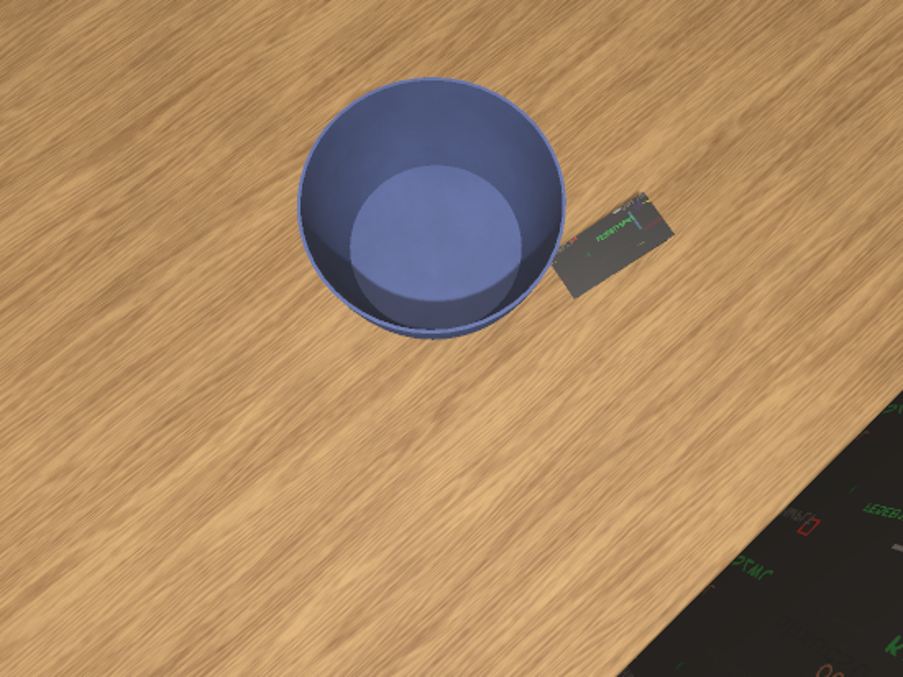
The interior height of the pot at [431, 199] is 11 centimeters.
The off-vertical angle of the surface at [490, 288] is 90 degrees.
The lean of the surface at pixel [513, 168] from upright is 9 degrees.
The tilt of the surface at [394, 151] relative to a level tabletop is 79 degrees.
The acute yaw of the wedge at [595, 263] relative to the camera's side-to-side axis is 32 degrees.
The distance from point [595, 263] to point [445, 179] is 14 centimeters.
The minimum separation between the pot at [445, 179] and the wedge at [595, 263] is 2 centimeters.
